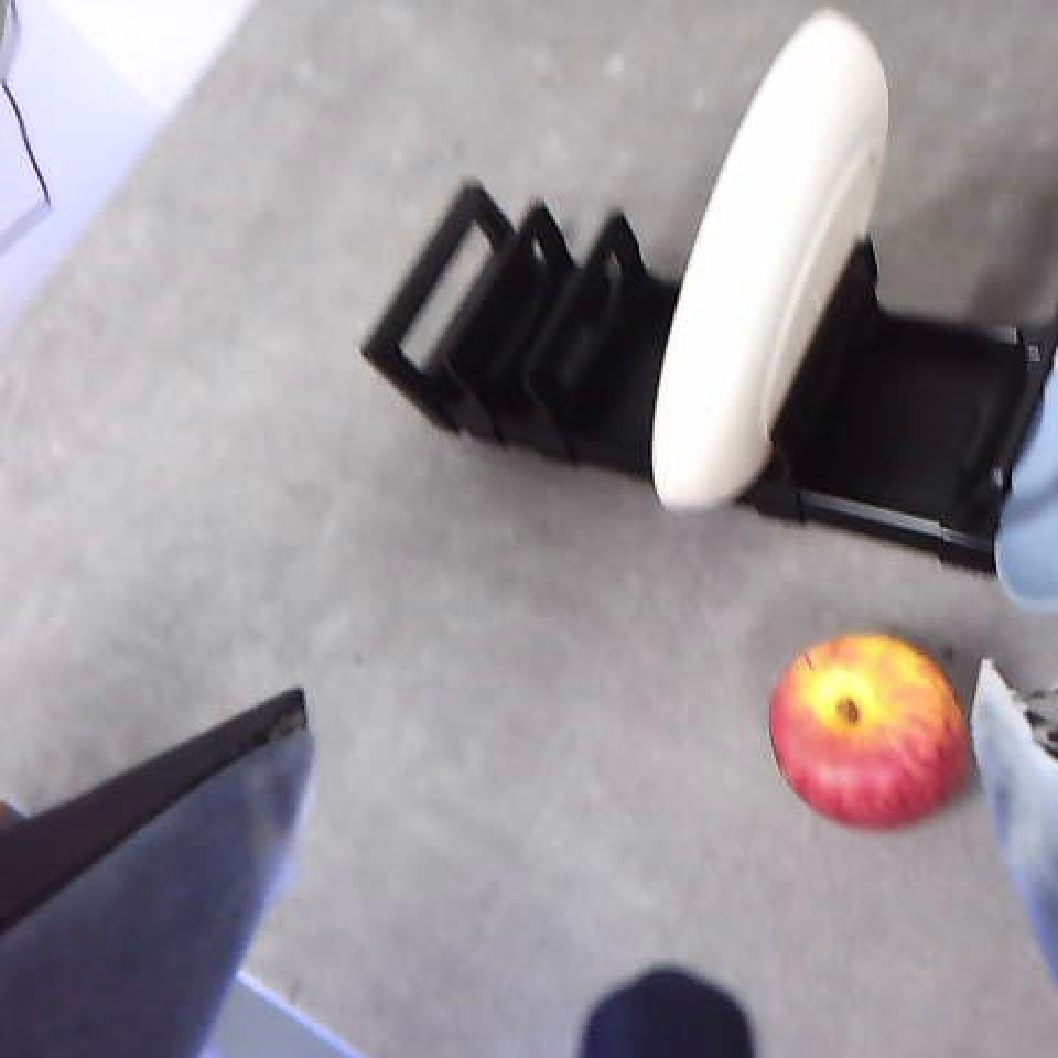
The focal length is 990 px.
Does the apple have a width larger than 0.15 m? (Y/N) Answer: N
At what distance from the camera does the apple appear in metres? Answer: 0.358 m
